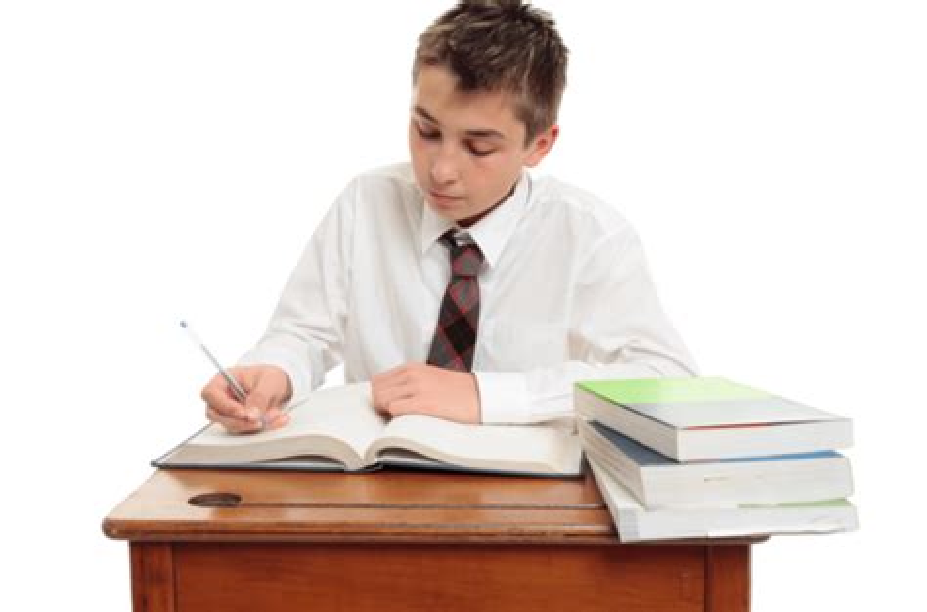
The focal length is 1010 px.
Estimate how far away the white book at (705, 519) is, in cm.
118.2
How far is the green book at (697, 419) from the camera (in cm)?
124.1
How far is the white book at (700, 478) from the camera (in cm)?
121.1
